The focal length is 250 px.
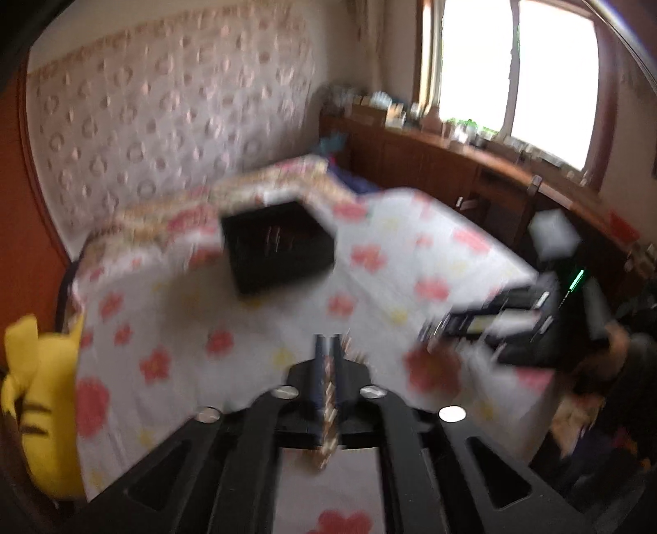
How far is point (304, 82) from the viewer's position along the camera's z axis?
165.5 centimetres

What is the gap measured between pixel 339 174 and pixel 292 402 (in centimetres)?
136.9

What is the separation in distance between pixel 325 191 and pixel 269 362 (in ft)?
3.374

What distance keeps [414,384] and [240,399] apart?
0.162 meters

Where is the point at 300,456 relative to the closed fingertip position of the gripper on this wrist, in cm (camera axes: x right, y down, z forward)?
(-2.2, 10.8, 3.6)

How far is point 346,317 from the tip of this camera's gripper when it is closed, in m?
0.147

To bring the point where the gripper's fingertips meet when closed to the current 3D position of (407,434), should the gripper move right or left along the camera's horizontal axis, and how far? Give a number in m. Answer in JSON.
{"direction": "right", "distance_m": 0.022}

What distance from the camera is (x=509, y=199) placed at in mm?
1013

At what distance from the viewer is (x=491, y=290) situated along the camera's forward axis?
0.311 m

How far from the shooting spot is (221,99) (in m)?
1.427

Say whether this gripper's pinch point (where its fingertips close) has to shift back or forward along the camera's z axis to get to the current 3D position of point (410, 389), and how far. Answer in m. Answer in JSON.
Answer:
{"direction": "forward", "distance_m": 0.082}

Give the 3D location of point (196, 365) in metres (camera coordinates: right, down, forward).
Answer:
(-0.134, 0.087, 0.222)

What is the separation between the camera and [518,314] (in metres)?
0.209

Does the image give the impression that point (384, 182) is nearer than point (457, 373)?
No

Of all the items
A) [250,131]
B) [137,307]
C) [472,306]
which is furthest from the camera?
[250,131]

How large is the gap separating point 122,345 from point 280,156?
2.136m

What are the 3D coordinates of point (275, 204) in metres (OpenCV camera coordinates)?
(-0.079, -0.113, 0.362)

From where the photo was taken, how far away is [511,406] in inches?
7.27

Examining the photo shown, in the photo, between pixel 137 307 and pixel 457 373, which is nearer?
pixel 457 373

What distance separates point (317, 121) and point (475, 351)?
232.4 centimetres

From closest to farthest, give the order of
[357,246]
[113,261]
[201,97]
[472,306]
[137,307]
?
[472,306] < [137,307] < [357,246] < [113,261] < [201,97]

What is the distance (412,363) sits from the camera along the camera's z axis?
0.233m

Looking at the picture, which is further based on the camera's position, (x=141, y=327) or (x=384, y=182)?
(x=384, y=182)

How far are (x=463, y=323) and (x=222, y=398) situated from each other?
25.3 cm

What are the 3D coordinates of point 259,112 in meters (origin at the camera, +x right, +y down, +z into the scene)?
(-0.555, -1.341, 1.657)

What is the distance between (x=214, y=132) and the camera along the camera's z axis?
1579 mm

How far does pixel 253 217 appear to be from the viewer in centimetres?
35.8
